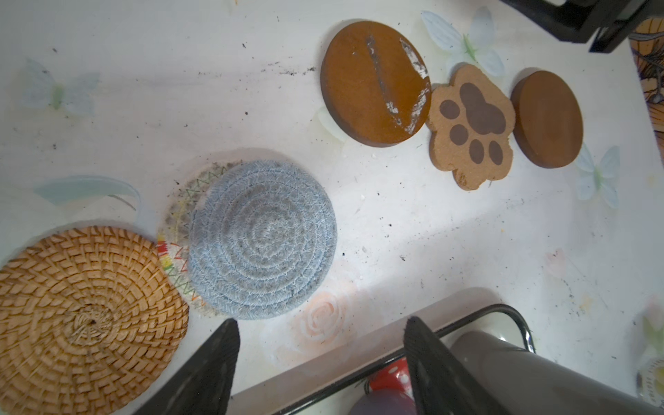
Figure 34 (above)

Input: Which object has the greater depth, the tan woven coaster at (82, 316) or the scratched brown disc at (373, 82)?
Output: the scratched brown disc
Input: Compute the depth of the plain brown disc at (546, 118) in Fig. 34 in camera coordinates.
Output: about 27.5 cm
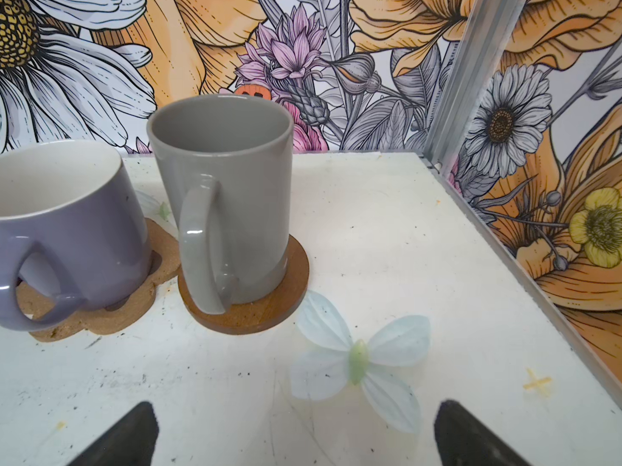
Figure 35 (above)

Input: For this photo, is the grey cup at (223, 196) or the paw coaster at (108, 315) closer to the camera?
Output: the grey cup
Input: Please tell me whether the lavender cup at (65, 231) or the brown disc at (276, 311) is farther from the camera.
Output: the brown disc
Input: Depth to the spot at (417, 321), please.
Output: about 22.9 cm
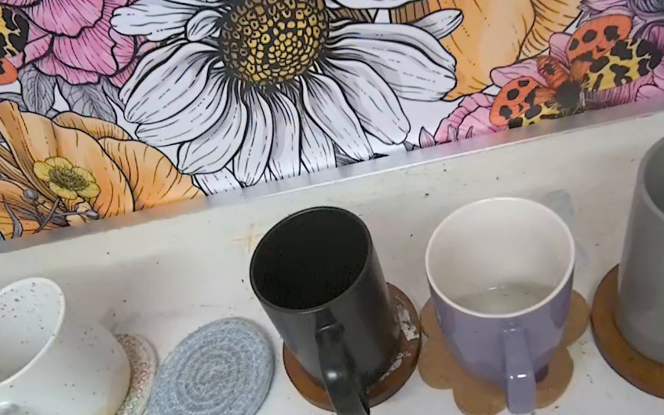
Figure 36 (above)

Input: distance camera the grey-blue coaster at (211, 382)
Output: about 41.5 cm
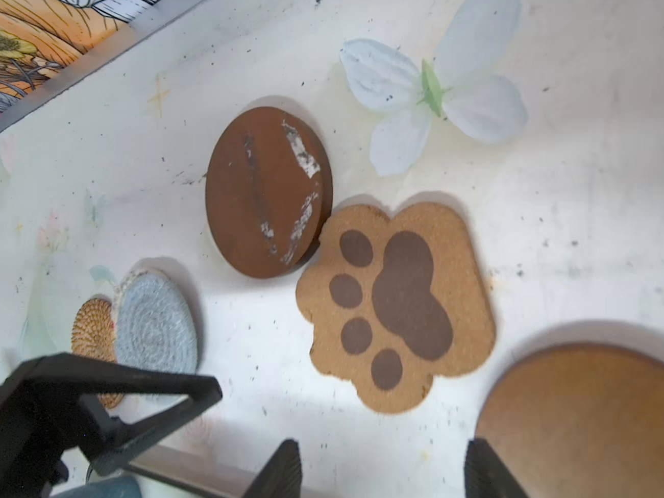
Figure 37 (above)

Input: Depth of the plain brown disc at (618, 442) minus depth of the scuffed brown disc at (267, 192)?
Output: about -11.5 cm
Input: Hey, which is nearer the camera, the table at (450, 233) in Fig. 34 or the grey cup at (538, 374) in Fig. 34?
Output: the grey cup
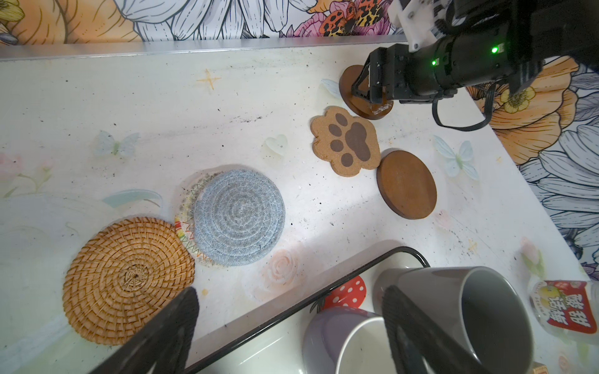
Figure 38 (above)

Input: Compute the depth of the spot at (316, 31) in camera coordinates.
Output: about 43.9 cm
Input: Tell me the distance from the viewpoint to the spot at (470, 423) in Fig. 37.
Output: about 17.5 cm
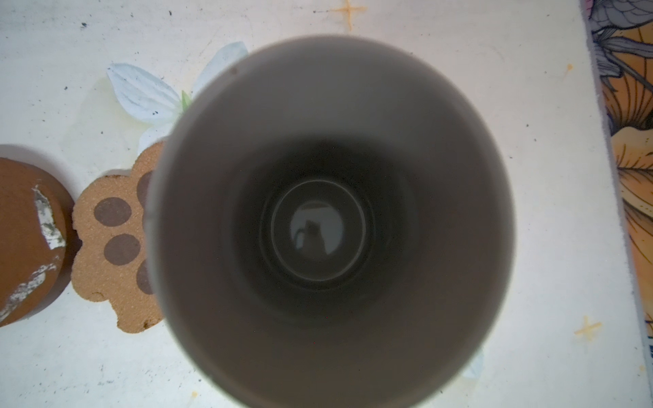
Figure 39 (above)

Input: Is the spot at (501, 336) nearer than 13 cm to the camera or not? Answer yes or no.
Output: no
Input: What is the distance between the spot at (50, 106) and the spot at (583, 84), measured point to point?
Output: about 42.3 cm
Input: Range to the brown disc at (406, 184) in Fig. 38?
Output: about 34.3 cm
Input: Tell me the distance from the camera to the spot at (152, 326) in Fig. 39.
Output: about 16.6 cm
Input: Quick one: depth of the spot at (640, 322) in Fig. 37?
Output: about 13.0 cm
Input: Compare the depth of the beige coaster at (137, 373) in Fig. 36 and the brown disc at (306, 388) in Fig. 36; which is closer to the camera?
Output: the brown disc
